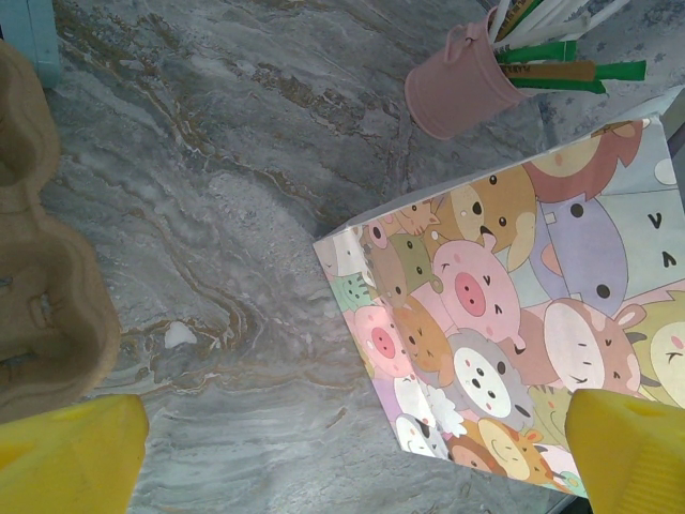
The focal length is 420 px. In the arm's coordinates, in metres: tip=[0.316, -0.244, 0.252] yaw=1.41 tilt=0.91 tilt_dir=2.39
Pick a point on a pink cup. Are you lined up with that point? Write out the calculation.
Pink cup: at (460, 88)
Spot straight below the gripper: (149, 387)
Offset right in the image ≈ 0.245 m
Offset up in the image ≈ 0.291 m
Image right, in the arm's axes = (cos(yaw), sin(yaw)) = (cos(1.41), sin(1.41)) = (0.160, 0.987)
Image up, in the arm's axes = (-sin(yaw), cos(yaw)) = (-0.987, 0.160)
Move = offset right × image right + offset up × image up = 0.245 × (0.160, 0.987) + 0.291 × (-0.987, 0.160) = (-0.248, 0.288) m
Target = tip + move = (0.316, -0.244) + (-0.248, 0.288) = (0.068, 0.044) m
Length of the move = √((-0.248)² + 0.288²) = 0.380 m
Lined up (within 0.02 m)? 0.380 ≥ 0.02, so no
